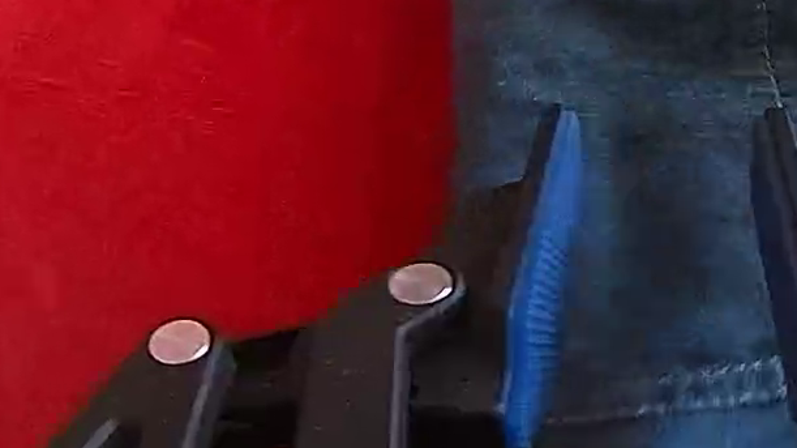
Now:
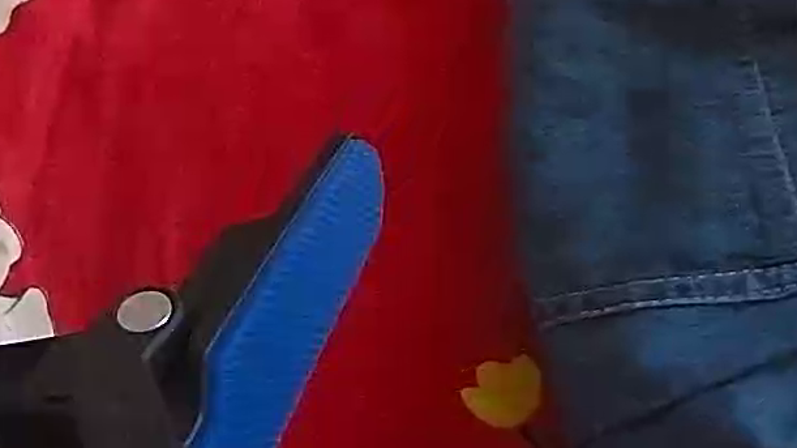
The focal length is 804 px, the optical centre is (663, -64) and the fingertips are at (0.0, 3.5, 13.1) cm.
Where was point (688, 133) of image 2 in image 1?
[691, 179]
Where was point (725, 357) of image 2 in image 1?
out of view
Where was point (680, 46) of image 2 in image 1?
[679, 60]
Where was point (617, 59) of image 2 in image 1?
[600, 77]
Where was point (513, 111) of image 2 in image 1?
[458, 144]
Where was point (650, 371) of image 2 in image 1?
out of view
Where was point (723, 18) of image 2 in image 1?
[734, 24]
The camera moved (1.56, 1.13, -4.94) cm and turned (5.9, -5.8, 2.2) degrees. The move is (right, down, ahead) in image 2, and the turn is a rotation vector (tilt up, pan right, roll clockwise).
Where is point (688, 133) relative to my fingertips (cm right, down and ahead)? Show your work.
Same point in image 1: (691, 179)
Lens distortion: small
Without the rotation = (691, 179) rotated by (-5.9, 5.8, -2.2) degrees = (787, 273)
Parallax in y = 273 - 133 = 140 px
Pixels from centre = 273 - (-64) = 337 px
Depth = (focal length * move down - pixels from centre * move ahead) / parallax = (804 * 1.13 - 337 * (-4.94)) / 140 = (908.52 - (-1664.78)) / 140 = 2573.3 / 140 = 18.4 cm
Right of the camera = (x - centre x) * depth / focal length = (688 - 663) * 18.4 / 804 = 0.6 cm
Down from the camera = (y - centre y) * depth / focal length = (133 - (-64)) * 18.4 / 804 = 4.5 cm
From the fingertips = (right, down, depth) - fingertips = (0.6, 4.5, 18.4) - (0.0, 3.5, 13.1) = (0.6, 1.0, 5.3) cm
Between the fingers? no
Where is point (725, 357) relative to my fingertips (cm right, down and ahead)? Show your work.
Same point in image 1: out of view, so can't triangulate
Depth ~ 14.3 cm
Right of the camera ~ 1.2 cm
Down from the camera ~ 8.3 cm
From the fingertips = (right, down, depth) - fingertips = (1.2, 8.3, 14.3) - (0.0, 3.5, 13.1) = (1.2, 4.8, 1.2) cm
Between the fingers? no
